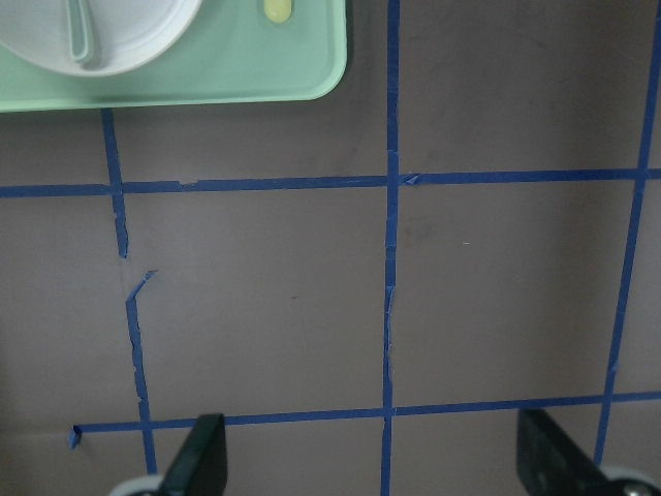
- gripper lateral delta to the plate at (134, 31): left by 17.1 centimeters
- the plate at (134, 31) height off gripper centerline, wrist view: up by 20.7 centimeters
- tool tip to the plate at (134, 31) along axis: 24.0 centimeters
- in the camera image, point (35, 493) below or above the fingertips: below
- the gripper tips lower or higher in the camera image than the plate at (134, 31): lower
